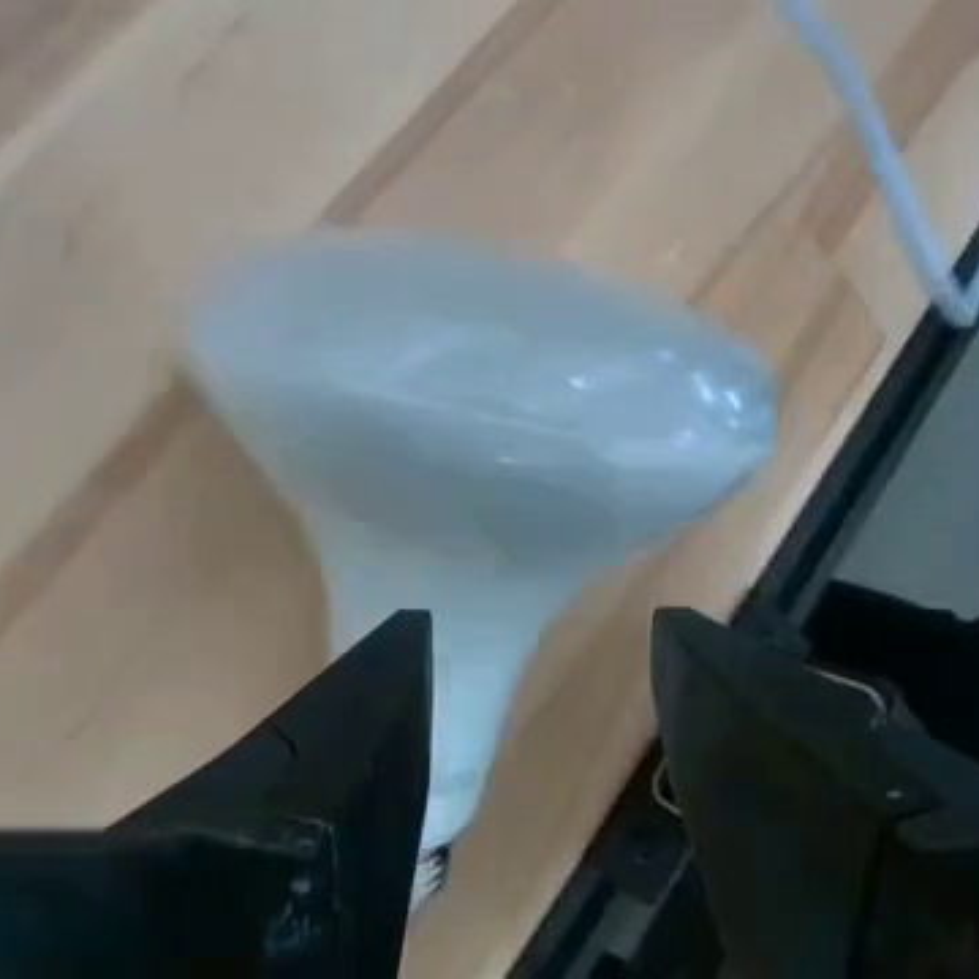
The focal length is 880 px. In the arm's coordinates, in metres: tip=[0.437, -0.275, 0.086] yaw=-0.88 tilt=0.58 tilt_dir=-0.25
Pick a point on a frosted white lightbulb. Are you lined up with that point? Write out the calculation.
Frosted white lightbulb: pixel (479, 433)
Where the gripper would land: (320, 584)
Gap right in the image ≈ 0.027 m
Gap up in the image ≈ 0.031 m
Image right, in the arm's axes = (cos(yaw), sin(yaw)) = (cos(-0.88), sin(-0.88)) = (0.637, -0.771)
Image up, in the arm's axes = (-sin(yaw), cos(yaw)) = (0.771, 0.637)
Move = gap right * image right + gap up * image up = 0.027 * (0.637, -0.771) + 0.031 * (0.771, 0.637) = (0.041, -0.001) m
New position = tip + move = (0.437, -0.275) + (0.041, -0.001) = (0.478, -0.276) m
Distance to move = sqrt(0.041^2 + (-0.001)^2) = 0.041 m
Lined up (within 0.02 m)? 0.041 >= 0.02, so no
